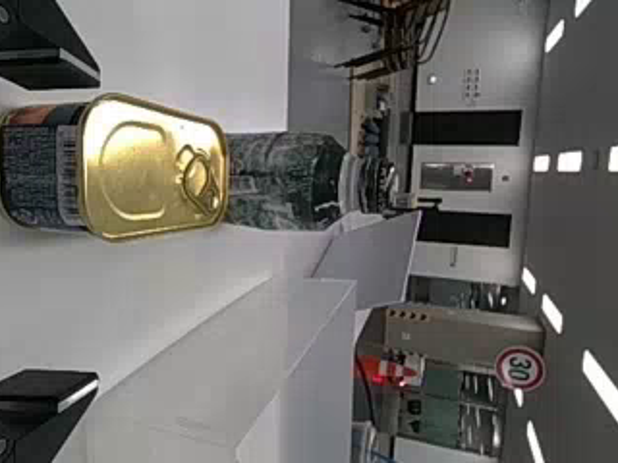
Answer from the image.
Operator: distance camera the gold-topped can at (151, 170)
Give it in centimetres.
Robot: 17.8cm
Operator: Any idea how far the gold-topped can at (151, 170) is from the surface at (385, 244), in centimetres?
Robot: 81.6cm
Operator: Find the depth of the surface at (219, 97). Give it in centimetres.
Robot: 32.8cm
